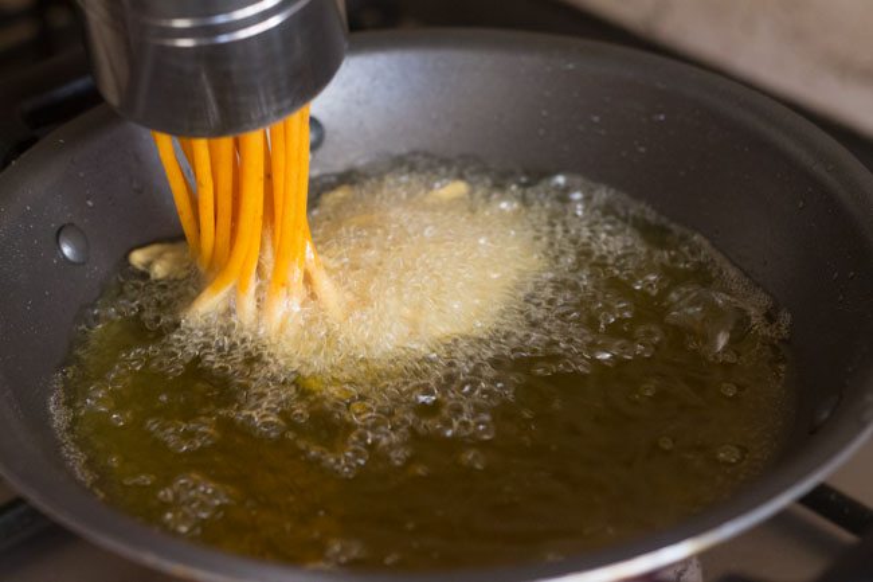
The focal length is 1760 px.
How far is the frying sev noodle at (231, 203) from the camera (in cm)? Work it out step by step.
Edges: (241, 134), (272, 327)
Physical size ≈ 5.7 cm
Apparent size = √((272 − 241)² + (327 − 134)²) = 195 px
Distance from the camera = focal length × physical size / apparent size = 1760 × 5.7 / 195 = 51.4 cm
